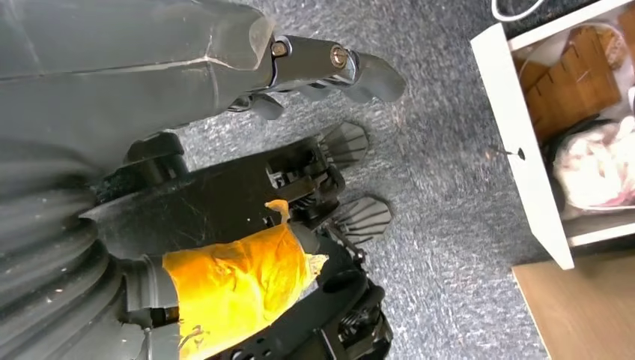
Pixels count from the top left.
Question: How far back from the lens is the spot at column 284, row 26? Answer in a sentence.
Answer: From the viewpoint of this photo, the spot at column 284, row 26 is 25.9 in away.

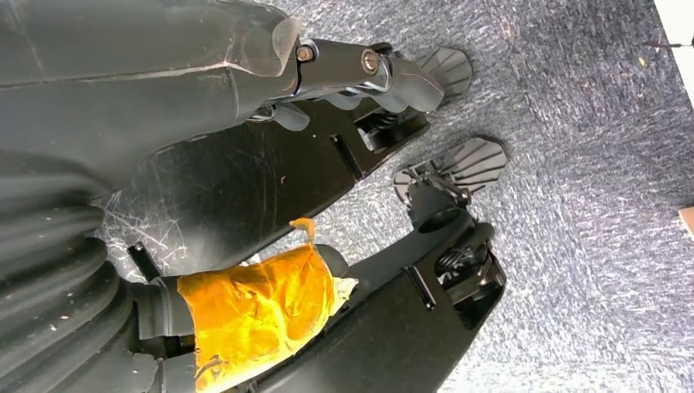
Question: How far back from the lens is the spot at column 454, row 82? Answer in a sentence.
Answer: From the viewpoint of this photo, the spot at column 454, row 82 is 24.2 in away.

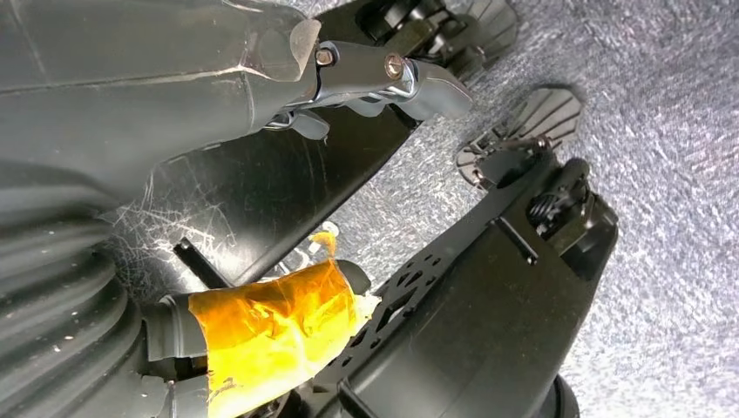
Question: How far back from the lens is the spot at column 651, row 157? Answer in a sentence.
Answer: From the viewpoint of this photo, the spot at column 651, row 157 is 22.9 in away.

